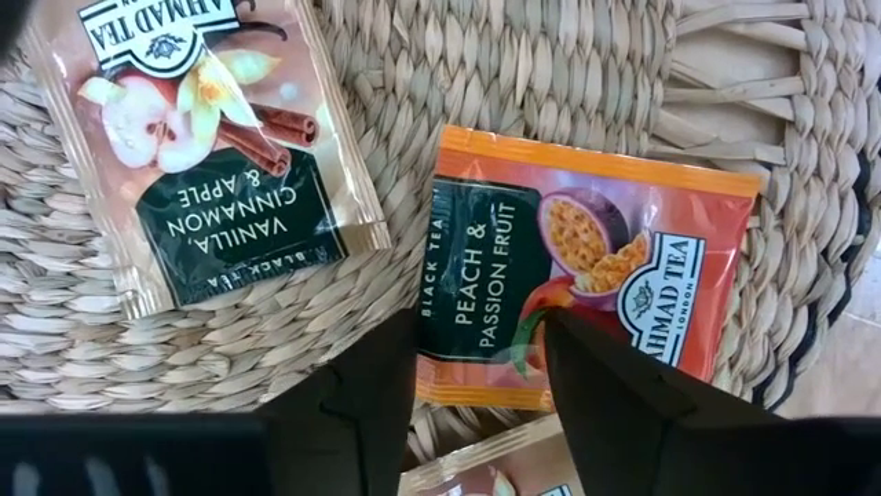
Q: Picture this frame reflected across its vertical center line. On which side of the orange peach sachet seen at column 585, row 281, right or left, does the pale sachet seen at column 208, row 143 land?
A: right
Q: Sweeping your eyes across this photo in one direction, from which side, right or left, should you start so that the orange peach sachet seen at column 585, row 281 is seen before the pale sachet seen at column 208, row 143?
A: right
